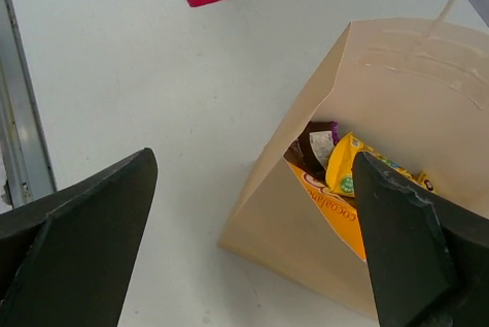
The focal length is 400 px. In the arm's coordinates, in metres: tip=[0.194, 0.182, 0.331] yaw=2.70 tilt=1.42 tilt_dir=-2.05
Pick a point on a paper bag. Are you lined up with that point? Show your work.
Paper bag: at (463, 109)
Going straight down, the gripper lands at: (194, 282)
Offset right in the picture ≈ 0.198 m
Offset up in the picture ≈ 0.115 m
Picture right, in the arm's axes = (cos(yaw), sin(yaw)) = (cos(2.70), sin(2.70)) = (-0.904, 0.427)
Picture up, in the arm's axes = (-sin(yaw), cos(yaw)) = (-0.427, -0.904)
Move = offset right × picture right + offset up × picture up = 0.198 × (-0.904, 0.427) + 0.115 × (-0.427, -0.904) = (-0.228, -0.019) m
New position = tip + move = (0.194, 0.182) + (-0.228, -0.019) = (-0.034, 0.163) m
Distance to move = √((-0.228)² + (-0.019)²) = 0.229 m
Lined up (within 0.02 m)? 0.229 ≥ 0.02, so no
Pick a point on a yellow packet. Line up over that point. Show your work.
Yellow packet: at (338, 213)
Going straight down, the gripper lands at: (194, 282)
Offset right in the picture ≈ 0.092 m
Offset up in the picture ≈ 0.029 m
Picture right, in the arm's axes = (cos(yaw), sin(yaw)) = (cos(2.70), sin(2.70)) = (-0.904, 0.427)
Picture up, in the arm's axes = (-sin(yaw), cos(yaw)) = (-0.427, -0.904)
Move = offset right × picture right + offset up × picture up = 0.092 × (-0.904, 0.427) + 0.029 × (-0.427, -0.904) = (-0.096, 0.013) m
New position = tip + move = (0.194, 0.182) + (-0.096, 0.013) = (0.098, 0.195) m
Distance to move = √((-0.096)² + 0.013²) = 0.097 m
Lined up before the move (within 0.02 m)? 0.097 ≥ 0.02, so no
